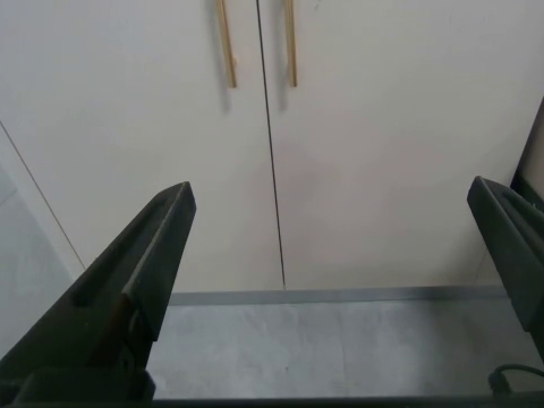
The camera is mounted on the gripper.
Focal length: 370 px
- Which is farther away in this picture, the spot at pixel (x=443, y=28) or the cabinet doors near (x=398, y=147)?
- the cabinet doors near (x=398, y=147)
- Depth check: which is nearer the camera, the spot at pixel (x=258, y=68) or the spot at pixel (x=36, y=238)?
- the spot at pixel (x=258, y=68)
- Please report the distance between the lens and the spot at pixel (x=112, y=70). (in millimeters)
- about 535 mm
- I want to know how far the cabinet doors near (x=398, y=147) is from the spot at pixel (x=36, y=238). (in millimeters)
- about 652 mm
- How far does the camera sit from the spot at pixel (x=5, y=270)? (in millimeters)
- about 647 mm
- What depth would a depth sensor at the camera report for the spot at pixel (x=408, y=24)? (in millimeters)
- about 467 mm
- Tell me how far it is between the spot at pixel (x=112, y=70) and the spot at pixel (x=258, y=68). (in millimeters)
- about 202 mm
